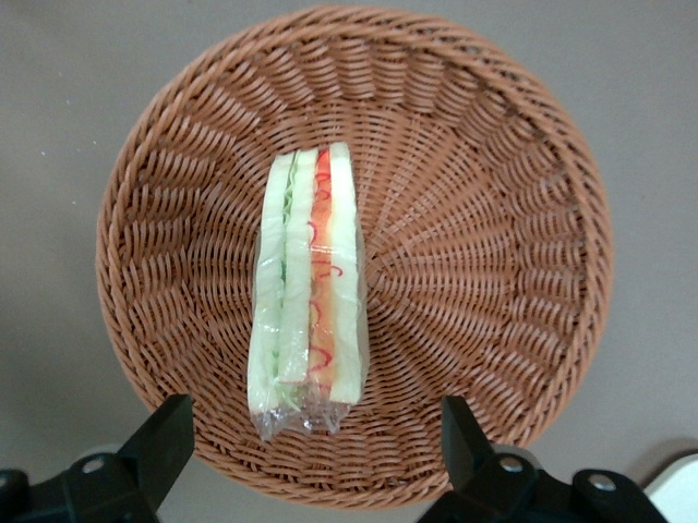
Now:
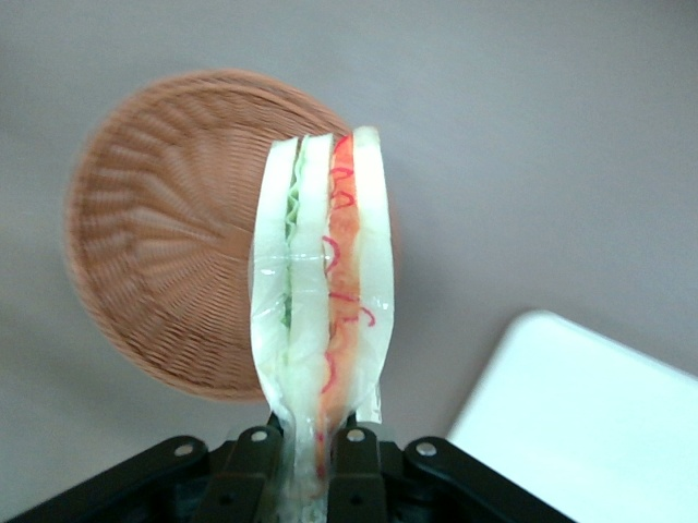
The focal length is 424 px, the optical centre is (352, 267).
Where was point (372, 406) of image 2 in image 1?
moved
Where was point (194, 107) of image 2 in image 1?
[358, 66]
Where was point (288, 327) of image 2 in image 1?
moved
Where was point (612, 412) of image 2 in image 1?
out of view
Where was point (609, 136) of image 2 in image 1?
out of view
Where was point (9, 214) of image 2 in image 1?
[15, 149]
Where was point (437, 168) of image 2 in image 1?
[643, 238]
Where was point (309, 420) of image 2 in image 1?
moved
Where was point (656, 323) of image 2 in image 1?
out of view
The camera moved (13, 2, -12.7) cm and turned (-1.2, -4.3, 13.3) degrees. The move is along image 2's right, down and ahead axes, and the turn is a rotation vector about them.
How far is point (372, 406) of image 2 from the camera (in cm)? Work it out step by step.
Same point in image 1: it moved, so can't triangulate
Estimated depth ≈ 13.1 cm
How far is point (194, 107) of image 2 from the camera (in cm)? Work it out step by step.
Same point in image 1: (358, 66)
Lens distortion: small
Without the rotation = (358, 66) rotated by (1.2, 4.3, -13.3) degrees = (342, 56)
Disparity in x = 342 − 194 = 148 px
Pixels from centre = 342 − 352 = -10 px
Depth = (focal length × move right − pixels from centre × move ahead) ÷ disparity = (424 × 13 − (-10) × (-12.7)) ÷ 148 = (5512 − 127) ÷ 148 = 5385 ÷ 148 = 36.4 cm
